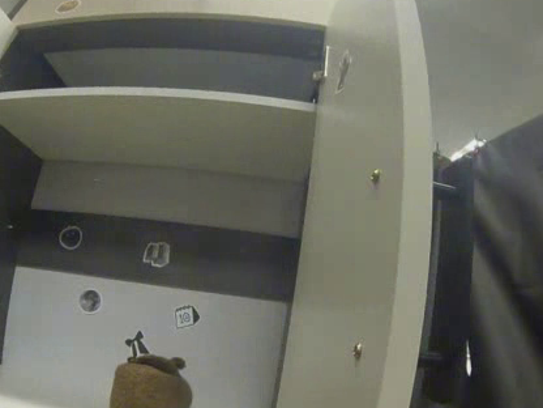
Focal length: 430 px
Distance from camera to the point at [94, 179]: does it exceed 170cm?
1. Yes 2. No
2. No
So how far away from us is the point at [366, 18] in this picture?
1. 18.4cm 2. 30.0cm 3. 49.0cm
2. 30.0cm
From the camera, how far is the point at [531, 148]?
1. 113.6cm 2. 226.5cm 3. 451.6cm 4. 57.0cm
1. 113.6cm
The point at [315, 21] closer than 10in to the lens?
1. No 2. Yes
1. No
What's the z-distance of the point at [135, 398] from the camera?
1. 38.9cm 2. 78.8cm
1. 38.9cm
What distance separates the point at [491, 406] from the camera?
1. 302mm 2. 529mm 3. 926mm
3. 926mm
